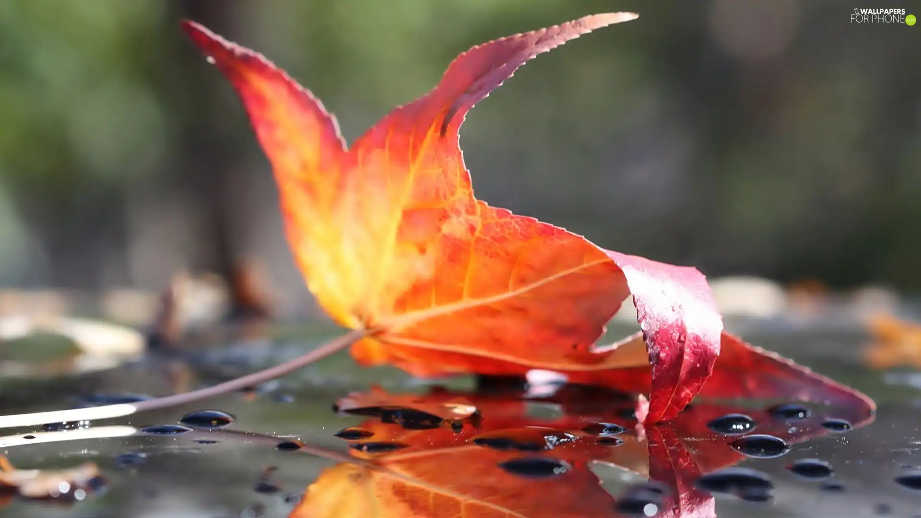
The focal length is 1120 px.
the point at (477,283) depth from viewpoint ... 6.7 inches
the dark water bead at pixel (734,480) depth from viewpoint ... 5.3 inches
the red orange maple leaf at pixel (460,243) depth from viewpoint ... 6.6 inches
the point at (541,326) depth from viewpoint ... 6.7 inches
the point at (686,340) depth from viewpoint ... 5.9 inches
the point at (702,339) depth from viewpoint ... 5.9 inches
